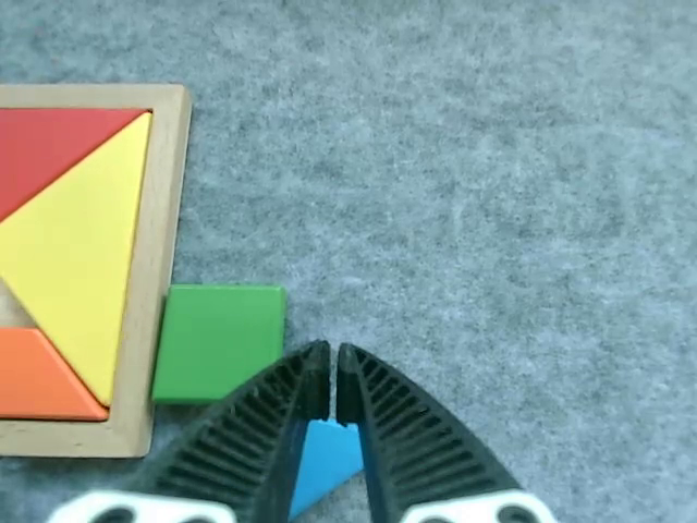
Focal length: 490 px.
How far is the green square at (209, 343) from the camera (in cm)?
14.3
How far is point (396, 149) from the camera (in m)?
0.17
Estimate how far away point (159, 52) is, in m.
0.19
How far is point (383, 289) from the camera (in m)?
0.16
